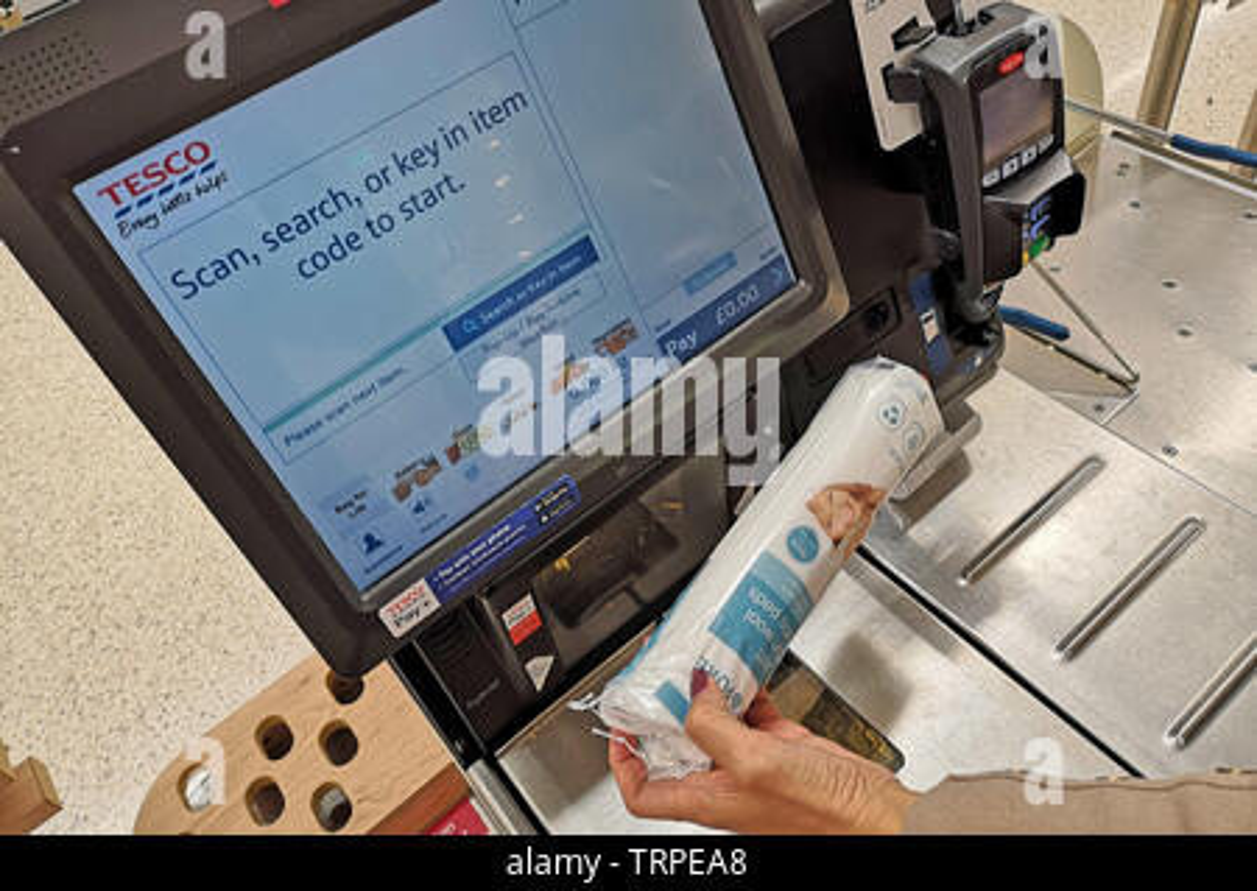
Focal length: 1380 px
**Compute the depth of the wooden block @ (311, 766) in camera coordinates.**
Close to 1108 mm.

